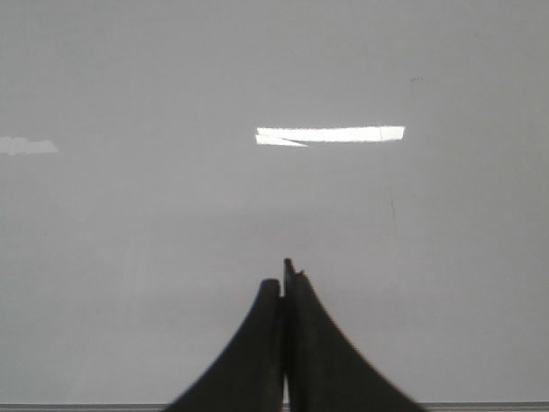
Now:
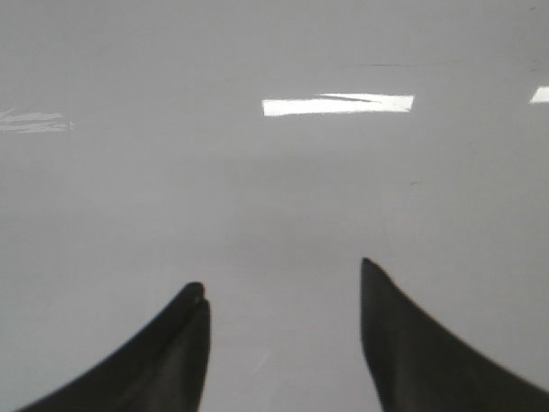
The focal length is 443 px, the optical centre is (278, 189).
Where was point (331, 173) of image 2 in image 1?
[321, 68]
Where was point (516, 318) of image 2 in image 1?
[534, 239]
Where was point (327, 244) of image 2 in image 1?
[316, 151]
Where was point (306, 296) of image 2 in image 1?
[291, 213]
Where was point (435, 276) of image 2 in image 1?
[440, 189]
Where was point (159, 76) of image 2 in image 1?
out of view
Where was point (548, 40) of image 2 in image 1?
out of view
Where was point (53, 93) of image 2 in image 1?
out of view
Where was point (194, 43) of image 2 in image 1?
out of view
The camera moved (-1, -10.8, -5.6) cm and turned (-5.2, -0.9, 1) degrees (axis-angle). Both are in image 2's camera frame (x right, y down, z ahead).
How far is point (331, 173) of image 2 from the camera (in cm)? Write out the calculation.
Same point in image 1: (321, 68)
Lens distortion: small
With the camera's turn undone = (321, 68) rotated by (5.2, 0.9, -1) degrees = (327, 23)
Shift in y = 23 - 173 = -150 px
Pixels from centre = 23 - 189 = -166 px
Depth = (focal length · move down - pixels from centre · move ahead) / shift = (443 · (-10.8) - (-166) · (-5.6)) / (-150) = (-4784.4 - 929.6) / (-150) = -5714 / (-150) = 38.1 cm
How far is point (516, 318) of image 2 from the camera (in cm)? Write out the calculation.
Same point in image 1: (534, 239)
Lens distortion: small
With the camera's turn undone = (534, 239) rotated by (5.2, 0.9, -1) degrees = (542, 194)
Shift in y = 194 - 318 = -124 px
Pixels from centre = 194 - 189 = 5 px
Depth = (focal length · move down - pixels from centre · move ahead) / shift = (443 · (-10.8) - 5 · (-5.6)) / (-124) = (-4784.4 - (-28)) / (-124) = -4756.4 / (-124) = 38.4 cm
